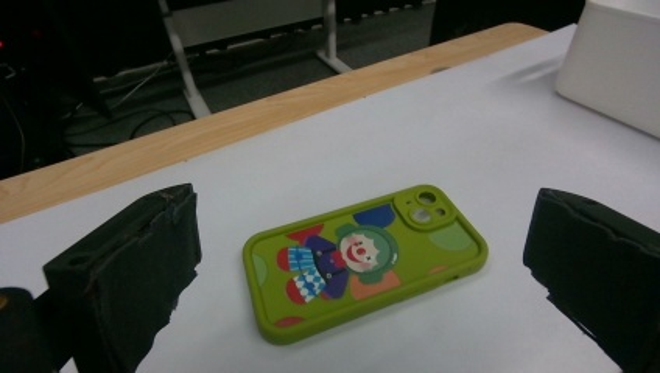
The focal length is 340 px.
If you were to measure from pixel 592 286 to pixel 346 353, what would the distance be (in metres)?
0.148

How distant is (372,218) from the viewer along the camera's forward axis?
0.781 ft

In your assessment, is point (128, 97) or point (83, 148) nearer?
point (83, 148)

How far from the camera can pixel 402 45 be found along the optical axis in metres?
2.050

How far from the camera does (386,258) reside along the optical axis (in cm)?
21.4

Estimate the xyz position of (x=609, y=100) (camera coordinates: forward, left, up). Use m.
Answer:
(0.326, -0.272, 0.085)

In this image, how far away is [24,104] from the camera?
3.769 ft

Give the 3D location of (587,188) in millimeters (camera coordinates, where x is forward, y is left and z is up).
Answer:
(268, -206, -1)

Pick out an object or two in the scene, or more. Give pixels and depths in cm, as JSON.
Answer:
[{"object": "phone", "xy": [366, 258], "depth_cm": 21.4}]

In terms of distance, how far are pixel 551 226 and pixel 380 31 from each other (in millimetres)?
2390

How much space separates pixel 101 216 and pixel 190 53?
191.6 centimetres

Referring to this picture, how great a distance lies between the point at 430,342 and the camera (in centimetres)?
18.7

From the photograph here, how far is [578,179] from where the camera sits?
0.906 feet

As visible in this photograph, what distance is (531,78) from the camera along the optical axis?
0.401m

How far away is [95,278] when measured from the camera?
2.23 inches

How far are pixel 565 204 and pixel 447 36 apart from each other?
1.603 metres

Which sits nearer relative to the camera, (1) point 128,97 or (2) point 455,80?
(2) point 455,80

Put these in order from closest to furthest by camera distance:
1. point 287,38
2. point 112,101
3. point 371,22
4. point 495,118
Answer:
point 495,118, point 112,101, point 287,38, point 371,22
